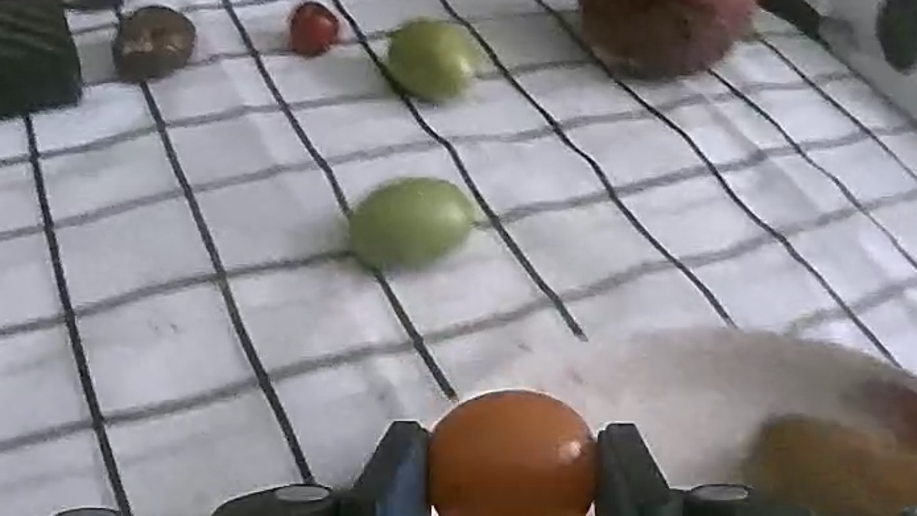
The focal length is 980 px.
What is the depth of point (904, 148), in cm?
40.9
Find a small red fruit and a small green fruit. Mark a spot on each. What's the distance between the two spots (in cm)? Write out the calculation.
Small red fruit: at (313, 32), depth ≈ 37.6 cm
Small green fruit: at (408, 222), depth ≈ 28.8 cm
Gap in the image plane ≈ 8.9 cm
Depth gap = 37.6 − 28.8 = 8.8 cm
Total distance = √(gap in the image plane² + depth gap²) = √(8.9² + 8.8²) = 12.5 cm
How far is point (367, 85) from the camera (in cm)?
37.5
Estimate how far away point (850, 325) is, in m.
0.313
